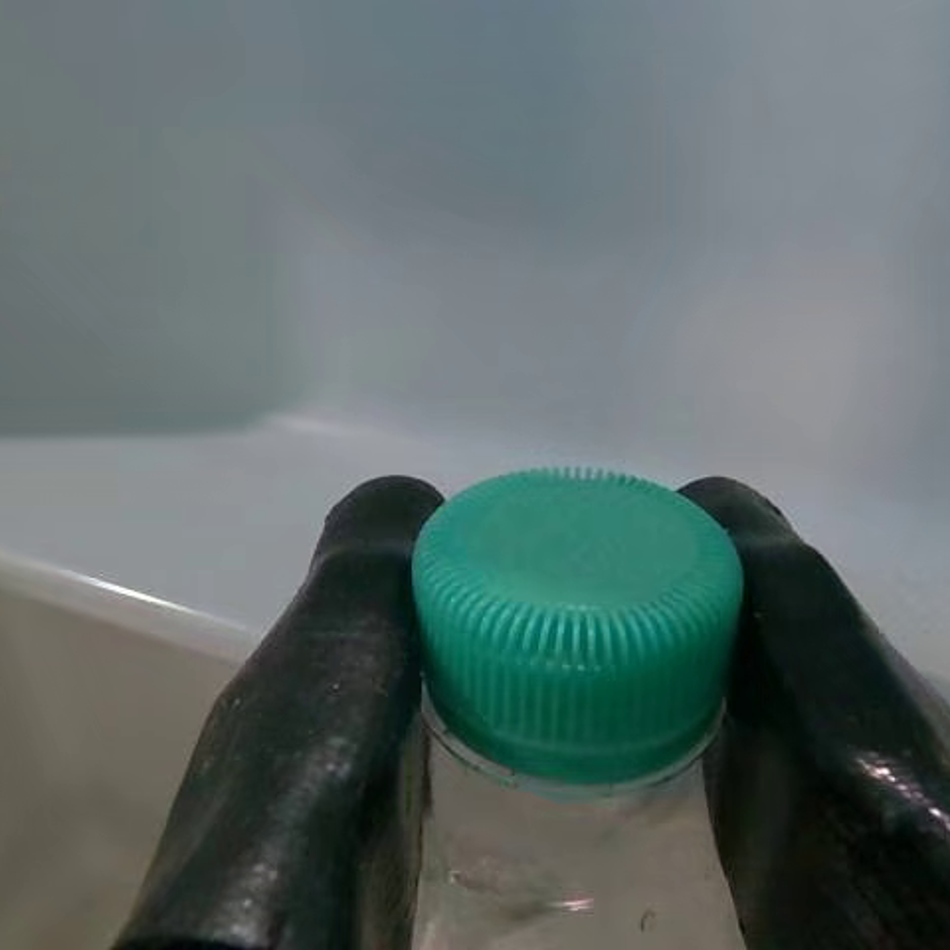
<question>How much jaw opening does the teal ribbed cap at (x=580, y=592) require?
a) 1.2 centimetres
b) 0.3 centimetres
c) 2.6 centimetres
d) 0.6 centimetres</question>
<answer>c</answer>
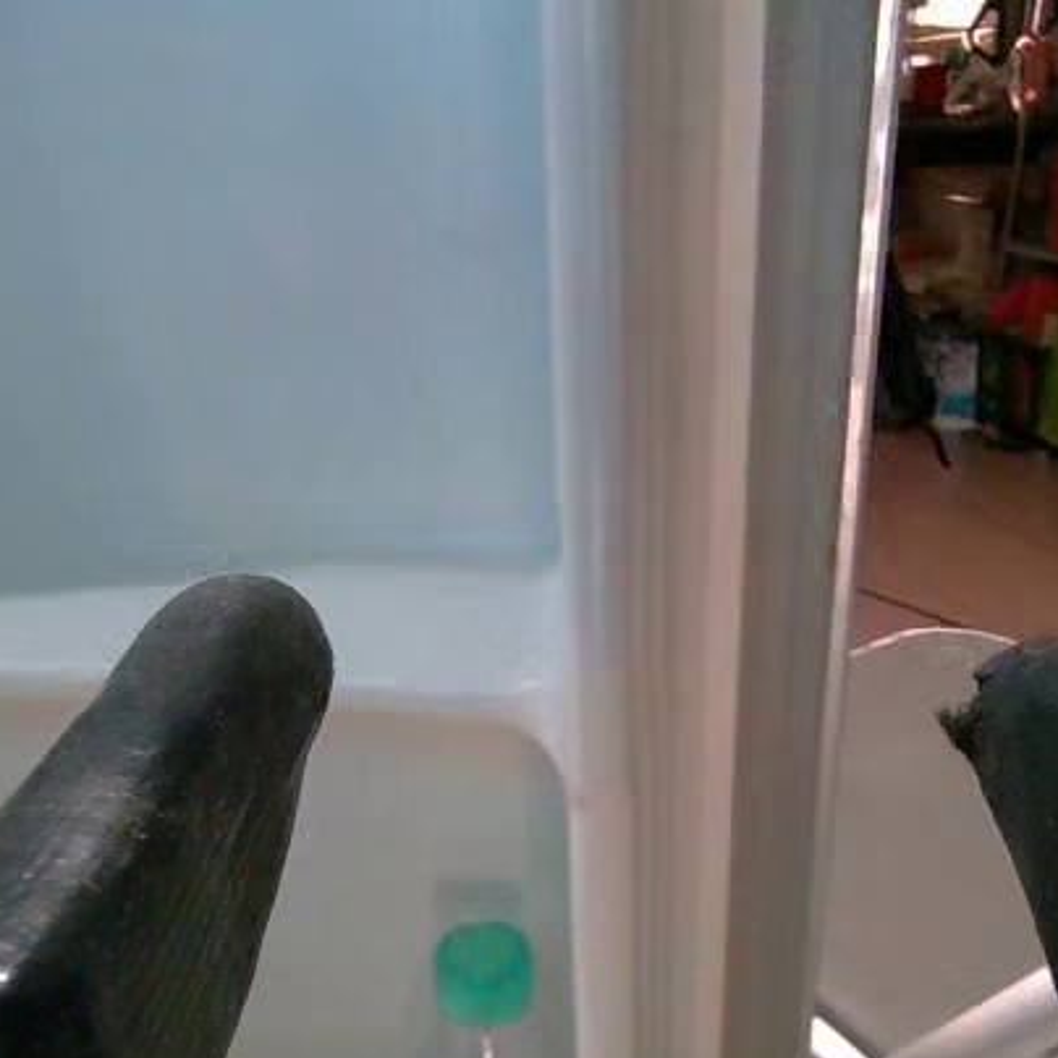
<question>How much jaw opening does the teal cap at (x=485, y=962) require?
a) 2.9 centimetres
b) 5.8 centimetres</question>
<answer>a</answer>
